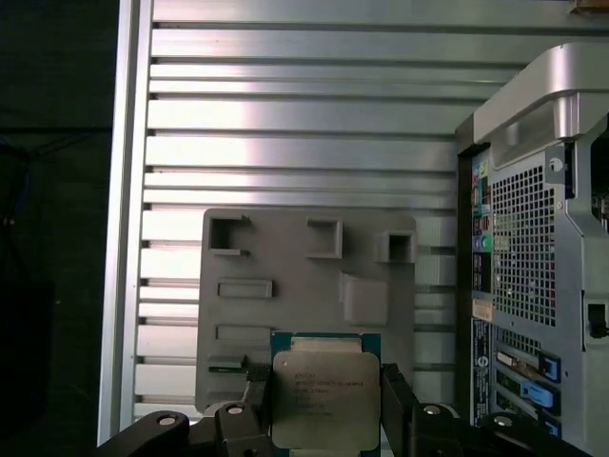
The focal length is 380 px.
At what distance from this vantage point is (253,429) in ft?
0.32

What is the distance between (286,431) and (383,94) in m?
0.35

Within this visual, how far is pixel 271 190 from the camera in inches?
15.70

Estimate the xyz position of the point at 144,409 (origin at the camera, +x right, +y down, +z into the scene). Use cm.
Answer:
(-16.3, 18.2, 38.5)

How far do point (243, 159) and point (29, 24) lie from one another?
56.45 inches

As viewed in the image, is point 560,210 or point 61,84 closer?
point 560,210

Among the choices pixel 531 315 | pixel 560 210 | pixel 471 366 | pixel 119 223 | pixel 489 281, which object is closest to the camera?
pixel 560 210

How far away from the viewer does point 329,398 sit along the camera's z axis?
0.15m

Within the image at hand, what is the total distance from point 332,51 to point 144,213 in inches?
10.49

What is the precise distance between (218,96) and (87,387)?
1.21 meters

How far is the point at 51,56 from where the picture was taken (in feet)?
4.27

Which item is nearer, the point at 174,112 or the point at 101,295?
the point at 174,112

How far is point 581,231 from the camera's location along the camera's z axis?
0.22 metres

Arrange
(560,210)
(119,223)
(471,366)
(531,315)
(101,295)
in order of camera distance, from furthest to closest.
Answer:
1. (101,295)
2. (119,223)
3. (471,366)
4. (531,315)
5. (560,210)

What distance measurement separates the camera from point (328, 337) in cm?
16.4

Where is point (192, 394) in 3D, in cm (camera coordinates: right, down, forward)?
(-11.3, 16.6, 38.6)

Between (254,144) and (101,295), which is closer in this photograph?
(254,144)

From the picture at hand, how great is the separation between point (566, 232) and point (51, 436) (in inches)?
60.50

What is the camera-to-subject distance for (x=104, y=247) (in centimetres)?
125.5

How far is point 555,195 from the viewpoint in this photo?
0.25 meters

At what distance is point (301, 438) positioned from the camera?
14.8 centimetres

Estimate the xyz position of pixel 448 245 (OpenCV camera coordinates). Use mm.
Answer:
(152, 13, 392)

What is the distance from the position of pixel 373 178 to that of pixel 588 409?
0.26 m
